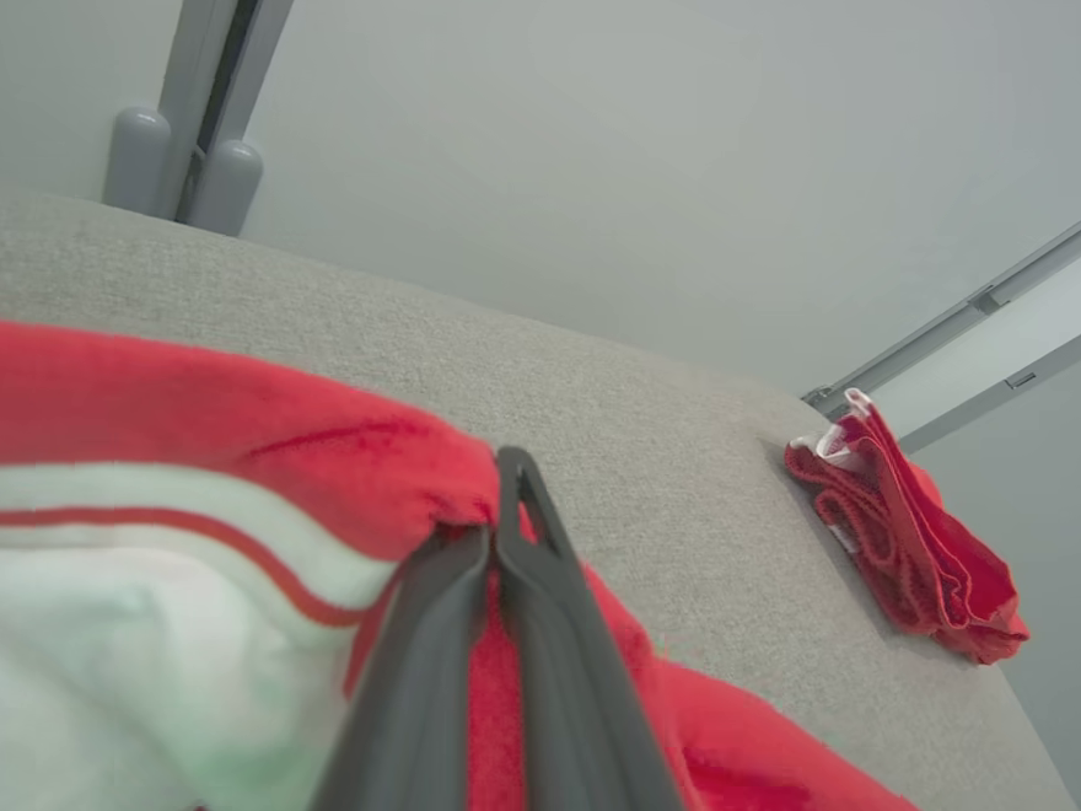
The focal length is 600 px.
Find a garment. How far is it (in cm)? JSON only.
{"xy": [935, 575], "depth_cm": 33.1}
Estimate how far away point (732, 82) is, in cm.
55.2
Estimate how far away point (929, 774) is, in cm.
29.9
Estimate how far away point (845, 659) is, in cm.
31.1
